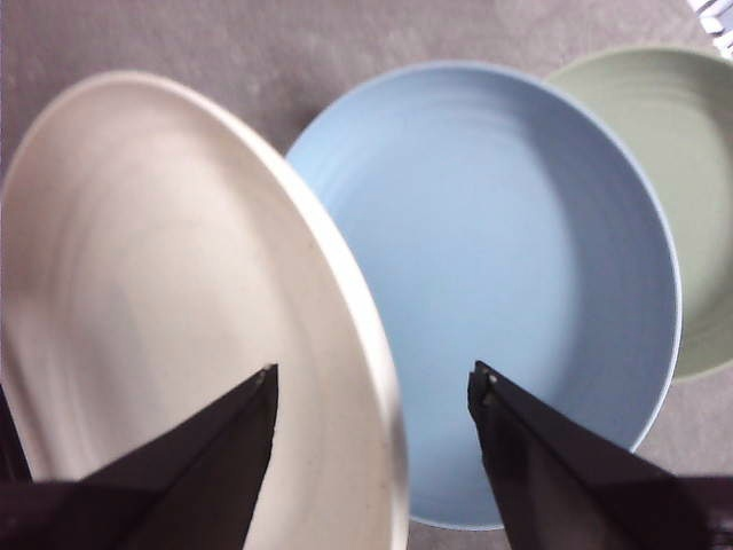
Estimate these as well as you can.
Tell me the gap between the fingertips and the blue plate seen at (493, 276).
11.7 centimetres
